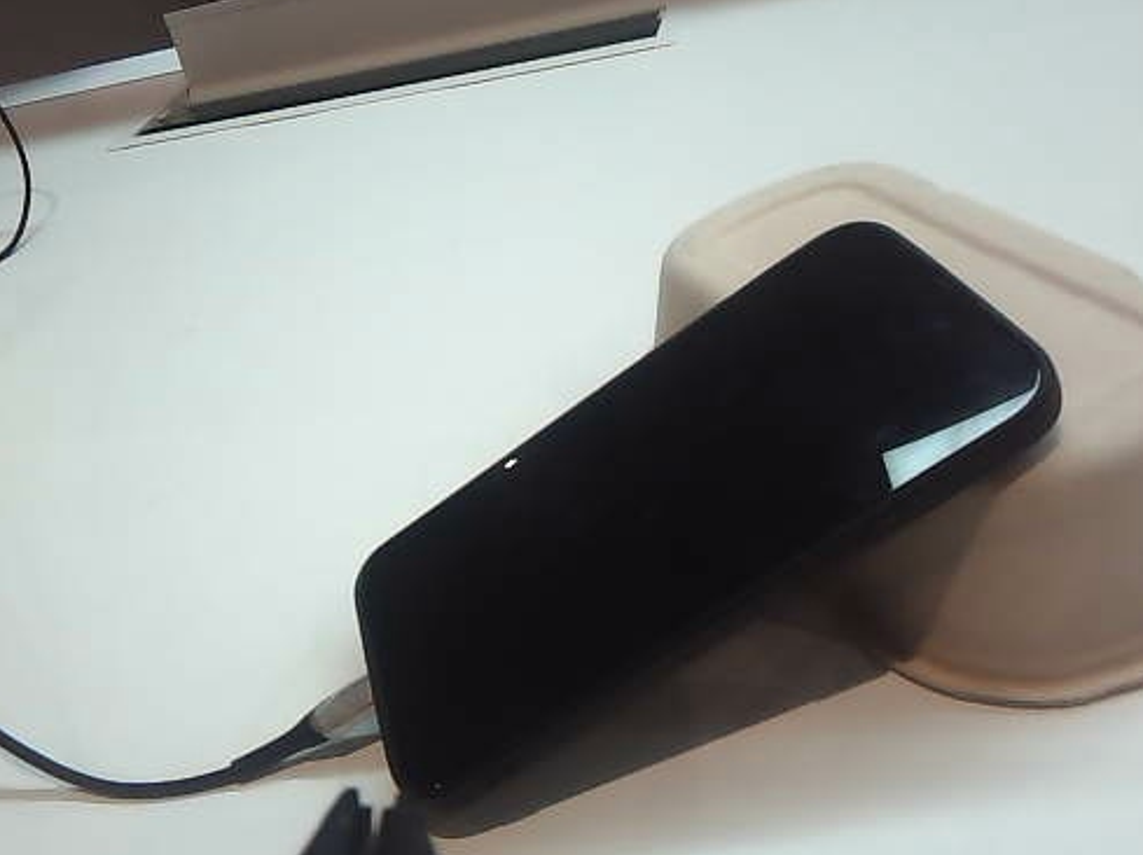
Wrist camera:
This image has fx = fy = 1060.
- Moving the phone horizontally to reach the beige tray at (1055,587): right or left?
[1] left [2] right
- [2] right
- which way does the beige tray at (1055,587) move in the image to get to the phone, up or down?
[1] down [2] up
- [2] up
